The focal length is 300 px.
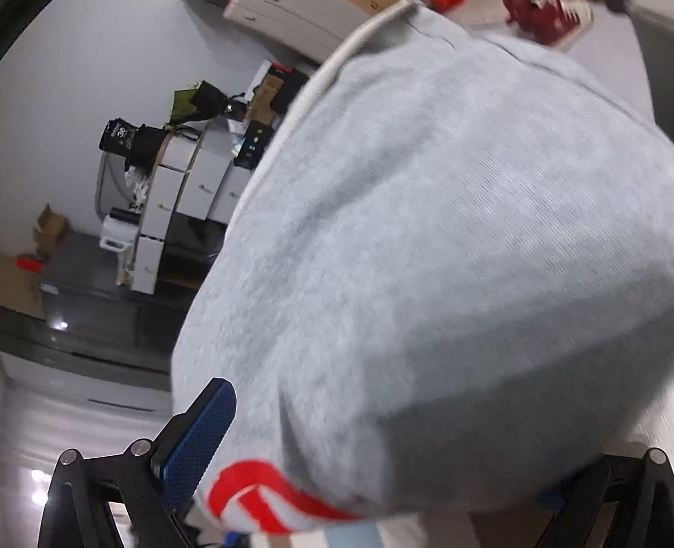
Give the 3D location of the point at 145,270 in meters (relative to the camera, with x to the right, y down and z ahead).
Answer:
(-0.951, -0.028, 1.296)

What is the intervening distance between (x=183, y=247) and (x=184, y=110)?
92.9 centimetres

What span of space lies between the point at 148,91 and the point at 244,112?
61.6 cm

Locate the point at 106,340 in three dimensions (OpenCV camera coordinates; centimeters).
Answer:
(-155.7, 40.8, 156.8)

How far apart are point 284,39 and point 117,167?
1088 millimetres

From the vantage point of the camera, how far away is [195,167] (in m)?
1.083

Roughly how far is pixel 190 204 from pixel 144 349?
47.37 inches

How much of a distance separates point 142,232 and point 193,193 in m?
0.315

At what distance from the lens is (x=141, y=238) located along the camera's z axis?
46.82 inches

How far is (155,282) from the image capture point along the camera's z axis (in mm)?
1375

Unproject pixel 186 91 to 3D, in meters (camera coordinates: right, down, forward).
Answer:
(-0.618, -0.727, 0.951)

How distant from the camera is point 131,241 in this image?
3.910ft

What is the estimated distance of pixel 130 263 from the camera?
1.261 metres

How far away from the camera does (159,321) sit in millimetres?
1603

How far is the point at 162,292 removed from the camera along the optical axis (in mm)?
1549

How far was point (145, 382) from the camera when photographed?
2045mm

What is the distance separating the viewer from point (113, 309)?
4.630 feet

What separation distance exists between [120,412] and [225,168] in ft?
8.195

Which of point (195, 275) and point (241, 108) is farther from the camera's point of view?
point (195, 275)
